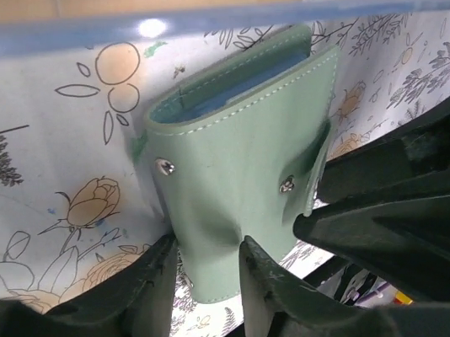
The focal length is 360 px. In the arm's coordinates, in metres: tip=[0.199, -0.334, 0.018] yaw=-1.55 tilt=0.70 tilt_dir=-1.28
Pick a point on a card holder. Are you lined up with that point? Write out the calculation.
Card holder: pixel (238, 125)
Going straight down, the gripper lands at: (204, 242)
Offset right in the picture ≈ 0.008 m
Offset up in the picture ≈ 0.054 m
Picture right, in the arm's axes = (cos(yaw), sin(yaw)) = (cos(-1.55), sin(-1.55)) = (0.021, -1.000)
Picture up, in the arm's axes = (-sin(yaw), cos(yaw)) = (1.000, 0.021)
Move = offset right × picture right + offset up × picture up = 0.008 × (0.021, -1.000) + 0.054 × (1.000, 0.021) = (0.054, -0.007) m
New position = tip + move = (0.199, -0.334) + (0.054, -0.007) = (0.253, -0.341) m
Length of the move = √(0.054² + (-0.007)²) = 0.054 m
Lined up (within 0.02 m)? 0.054 ≥ 0.02, so no
